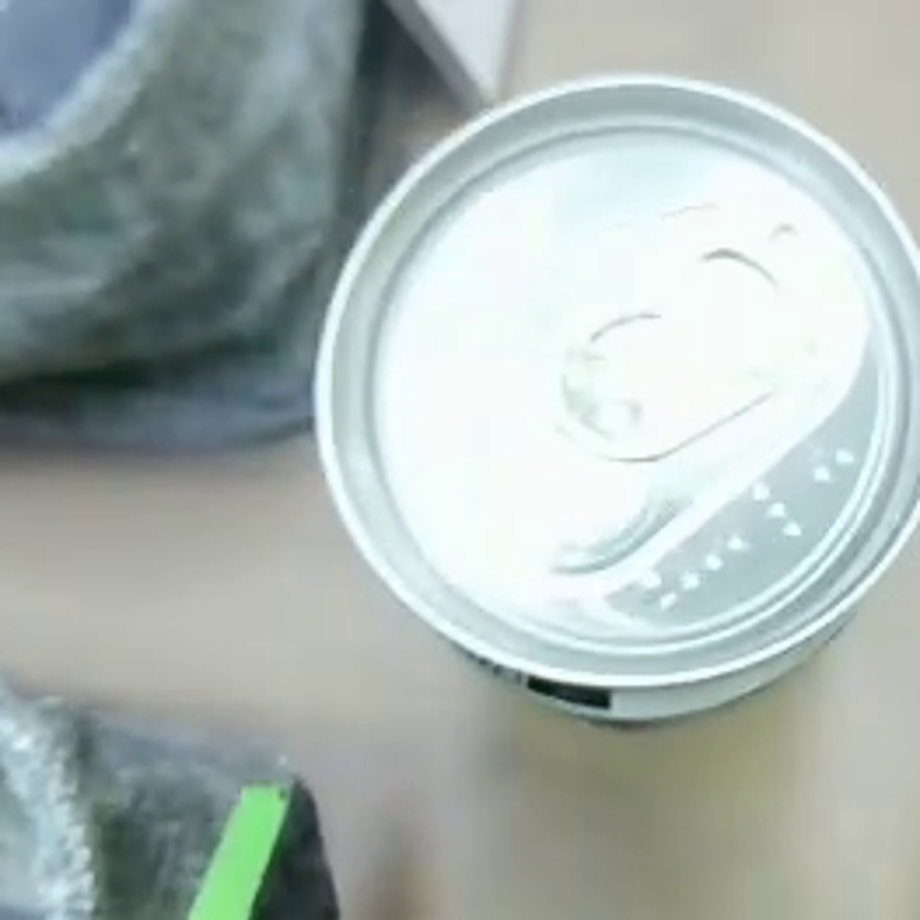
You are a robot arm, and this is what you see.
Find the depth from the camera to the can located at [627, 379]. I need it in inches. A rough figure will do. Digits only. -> 4
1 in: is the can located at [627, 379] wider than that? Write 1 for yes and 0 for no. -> 1
